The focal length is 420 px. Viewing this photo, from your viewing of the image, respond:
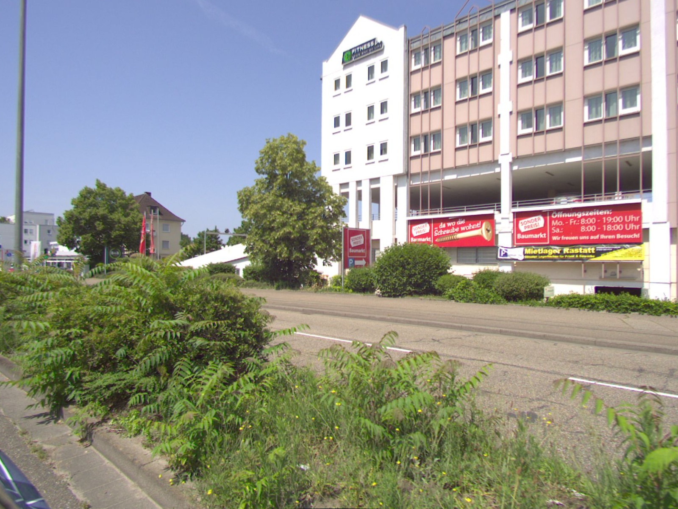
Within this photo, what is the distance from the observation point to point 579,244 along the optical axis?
2182 cm

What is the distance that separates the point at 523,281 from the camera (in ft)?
49.4

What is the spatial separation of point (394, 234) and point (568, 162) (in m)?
11.4

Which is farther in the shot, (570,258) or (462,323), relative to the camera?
(570,258)

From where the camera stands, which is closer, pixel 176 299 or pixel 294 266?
pixel 176 299

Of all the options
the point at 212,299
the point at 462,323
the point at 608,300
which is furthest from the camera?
the point at 212,299

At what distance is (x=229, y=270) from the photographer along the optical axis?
29886mm

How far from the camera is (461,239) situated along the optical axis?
26205 mm

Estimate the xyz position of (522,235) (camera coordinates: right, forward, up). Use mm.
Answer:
(10272, 23770, 1043)

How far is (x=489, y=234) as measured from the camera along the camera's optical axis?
25.0 metres

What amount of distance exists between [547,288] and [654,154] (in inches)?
434

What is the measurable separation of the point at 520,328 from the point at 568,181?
2263 cm

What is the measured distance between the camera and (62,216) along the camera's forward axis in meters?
46.5

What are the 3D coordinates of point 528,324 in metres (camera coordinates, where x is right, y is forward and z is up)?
(4.75, 10.64, -1.71)

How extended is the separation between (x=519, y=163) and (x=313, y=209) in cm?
1217

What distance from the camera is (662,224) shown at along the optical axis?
19671 millimetres

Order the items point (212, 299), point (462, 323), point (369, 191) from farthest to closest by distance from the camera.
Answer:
point (369, 191), point (212, 299), point (462, 323)

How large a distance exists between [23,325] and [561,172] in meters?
27.3

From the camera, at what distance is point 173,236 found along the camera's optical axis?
73.7m

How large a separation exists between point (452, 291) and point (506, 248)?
948 cm

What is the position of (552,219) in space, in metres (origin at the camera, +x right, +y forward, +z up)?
(11.45, 22.69, 1.79)

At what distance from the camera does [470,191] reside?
108ft

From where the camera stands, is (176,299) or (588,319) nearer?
(588,319)
